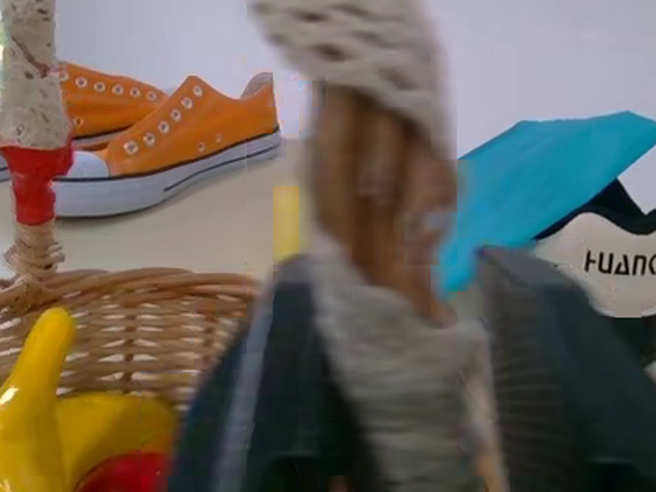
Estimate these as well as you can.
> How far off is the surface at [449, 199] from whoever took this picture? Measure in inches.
2.5 inches.
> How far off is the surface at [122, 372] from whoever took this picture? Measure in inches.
10.0 inches.
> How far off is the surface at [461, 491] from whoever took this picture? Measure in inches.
2.6 inches.
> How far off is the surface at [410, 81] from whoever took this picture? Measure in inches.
2.4 inches.
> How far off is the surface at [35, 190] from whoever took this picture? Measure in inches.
8.5 inches.
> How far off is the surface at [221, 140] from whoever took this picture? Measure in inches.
24.1 inches.
